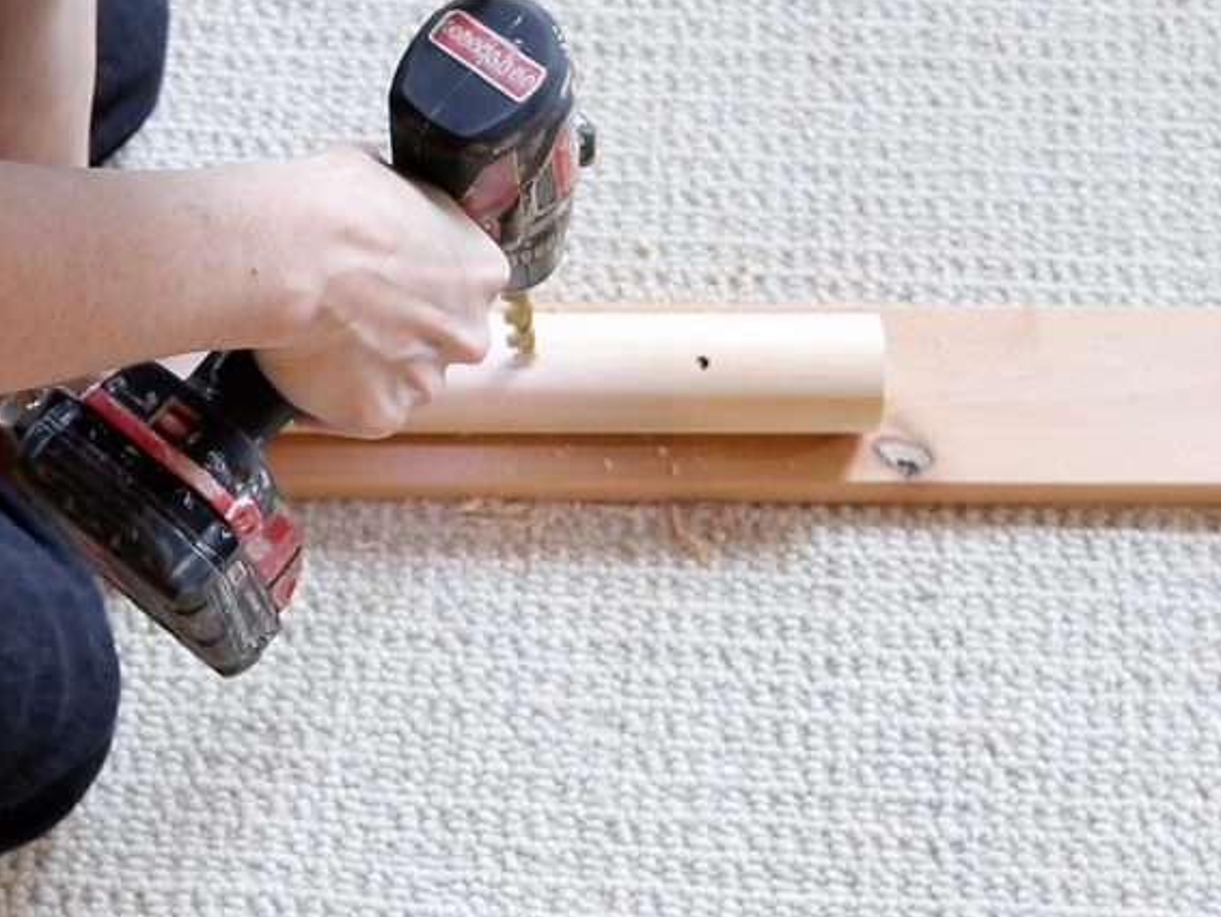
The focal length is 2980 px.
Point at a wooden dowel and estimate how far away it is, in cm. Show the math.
Pixel: (671, 374)
Endpoints: (406, 423), (881, 365)
Size in pixels = √((881 − 406)² + (423 − 365)²) = 479 px
Physical size ≈ 18.1 cm
Depth = focal length × physical size ÷ size in pixels = 2980 × 18.1 ÷ 479 = 112.6 cm
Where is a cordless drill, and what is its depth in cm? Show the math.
Pixel: (214, 423)
Endpoints: (108, 575), (559, 31)
Size in pixels = √((559 − 108)² + (575 − 31)²) = 707 px
Physical size ≈ 22.3 cm
Depth = focal length × physical size ÷ size in pixels = 2980 × 22.3 ÷ 707 = 94.0 cm
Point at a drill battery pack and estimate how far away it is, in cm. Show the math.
Pixel: (167, 510)
Endpoints: (63, 389), (277, 633)
Size in pixels = √((277 − 63)² + (633 − 389)²) = 325 px
Physical size ≈ 10.3 cm
Depth = focal length × physical size ÷ size in pixels = 2980 × 10.3 ÷ 325 = 94.4 cm
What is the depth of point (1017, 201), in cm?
121.6
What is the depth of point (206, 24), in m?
1.260
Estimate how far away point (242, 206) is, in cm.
87.9
